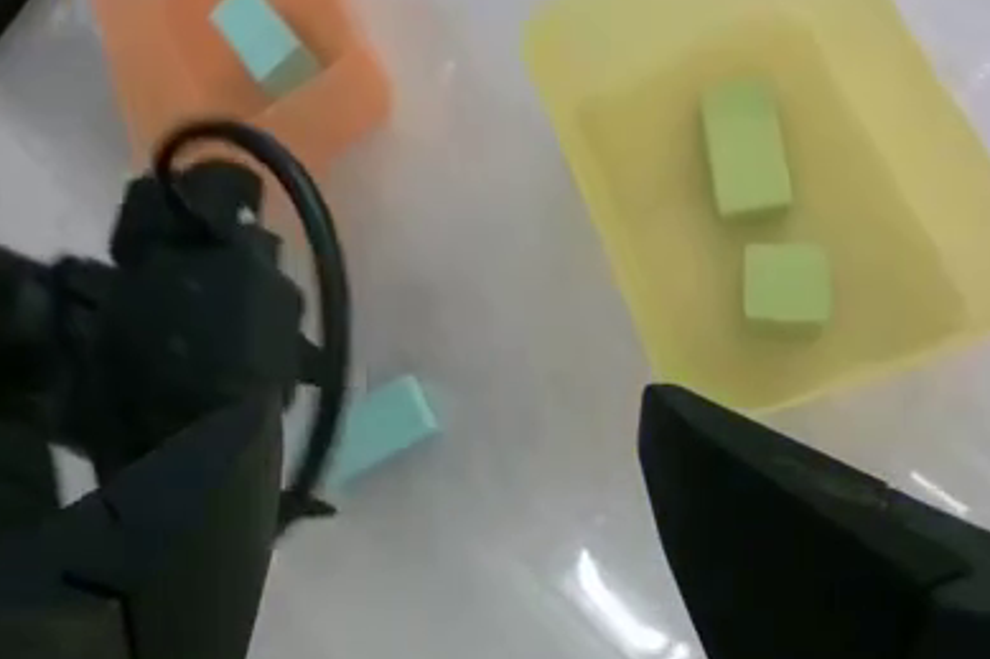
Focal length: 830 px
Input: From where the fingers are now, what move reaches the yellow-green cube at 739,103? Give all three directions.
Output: Right by 13.3 centimeters / up by 0.8 centimeters / forward by 26.6 centimeters.
